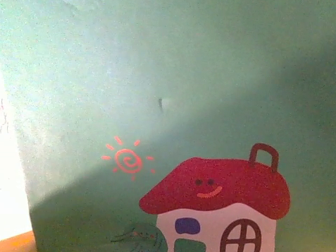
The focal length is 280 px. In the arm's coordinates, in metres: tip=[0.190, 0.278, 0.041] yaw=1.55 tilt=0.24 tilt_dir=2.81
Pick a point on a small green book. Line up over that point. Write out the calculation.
Small green book: at (171, 92)
Going straight down, the gripper lands at: (190, 239)
Offset right in the picture ≈ -0.005 m
Offset up in the picture ≈ 0.051 m
Picture right, in the arm's axes = (cos(yaw), sin(yaw)) = (cos(1.55), sin(1.55)) = (0.021, 1.000)
Picture up, in the arm's axes = (-sin(yaw), cos(yaw)) = (-1.000, 0.021)
Move = offset right × picture right + offset up × picture up = -0.005 × (0.021, 1.000) + 0.051 × (-1.000, 0.021) = (-0.051, -0.004) m
Goal = tip + move = (0.190, 0.278) + (-0.051, -0.004) = (0.139, 0.274) m
Length of the move = √((-0.051)² + (-0.004)²) = 0.051 m
Lined up already (within 0.02 m)? 0.051 ≥ 0.02, so no
